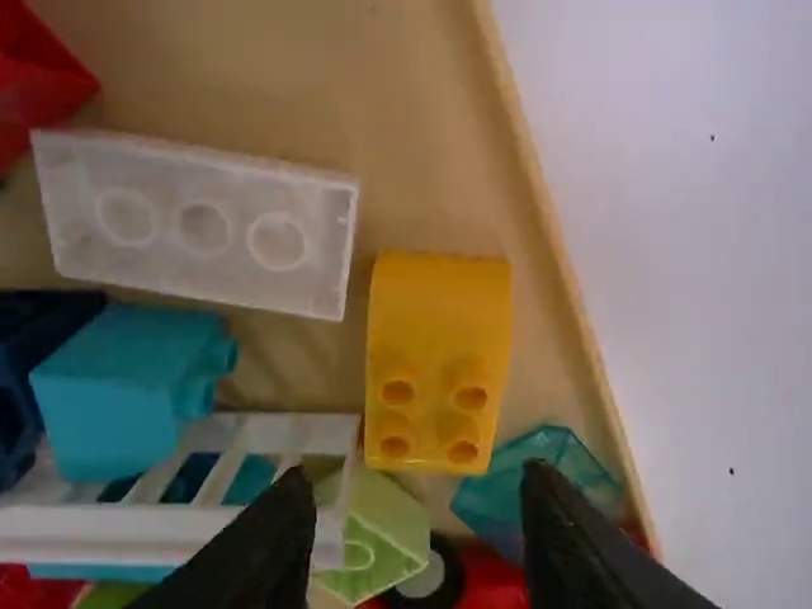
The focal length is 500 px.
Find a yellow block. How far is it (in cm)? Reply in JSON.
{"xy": [440, 310], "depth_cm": 10.9}
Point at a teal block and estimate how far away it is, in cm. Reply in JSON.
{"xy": [119, 392], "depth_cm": 10.3}
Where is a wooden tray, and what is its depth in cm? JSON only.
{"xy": [390, 91], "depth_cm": 10.3}
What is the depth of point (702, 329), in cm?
13.3
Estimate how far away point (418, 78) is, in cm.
10.2
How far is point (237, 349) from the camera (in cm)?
13.2
